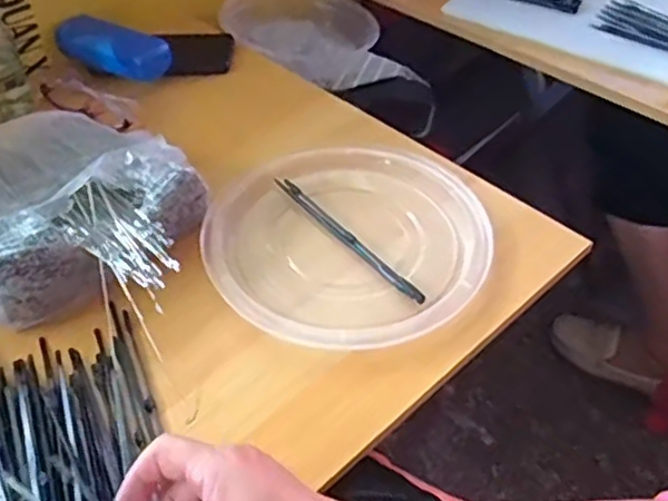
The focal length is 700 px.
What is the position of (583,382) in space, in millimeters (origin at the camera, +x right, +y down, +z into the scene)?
(392, 207, 1114)

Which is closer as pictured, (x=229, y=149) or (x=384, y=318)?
(x=384, y=318)

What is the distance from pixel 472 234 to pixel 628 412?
0.637 metres

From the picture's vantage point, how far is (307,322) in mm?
525

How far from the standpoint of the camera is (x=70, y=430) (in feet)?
1.510

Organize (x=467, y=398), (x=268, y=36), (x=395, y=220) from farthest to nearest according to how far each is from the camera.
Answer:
(x=467, y=398)
(x=268, y=36)
(x=395, y=220)

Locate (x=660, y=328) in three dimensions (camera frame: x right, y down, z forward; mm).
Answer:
(466, 112, 1017)

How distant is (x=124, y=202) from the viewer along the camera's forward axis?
536 millimetres

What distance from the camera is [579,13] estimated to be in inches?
36.11

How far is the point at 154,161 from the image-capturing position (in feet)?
1.835

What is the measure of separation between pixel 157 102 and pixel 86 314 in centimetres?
31.0

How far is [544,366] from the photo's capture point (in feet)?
3.749

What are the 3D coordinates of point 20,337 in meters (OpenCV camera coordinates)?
(-0.240, 0.067, 0.525)

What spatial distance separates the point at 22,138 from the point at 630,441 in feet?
2.985

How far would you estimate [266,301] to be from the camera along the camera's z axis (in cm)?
53.9

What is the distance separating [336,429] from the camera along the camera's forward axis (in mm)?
499

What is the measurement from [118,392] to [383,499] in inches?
7.83

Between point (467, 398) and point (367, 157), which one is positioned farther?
point (467, 398)

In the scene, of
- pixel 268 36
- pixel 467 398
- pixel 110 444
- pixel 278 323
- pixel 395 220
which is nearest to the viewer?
pixel 110 444

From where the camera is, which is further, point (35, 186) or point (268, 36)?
point (268, 36)

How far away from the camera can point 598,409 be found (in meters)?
1.081

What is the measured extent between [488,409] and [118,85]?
2.360 feet

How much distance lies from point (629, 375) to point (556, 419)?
0.419 feet
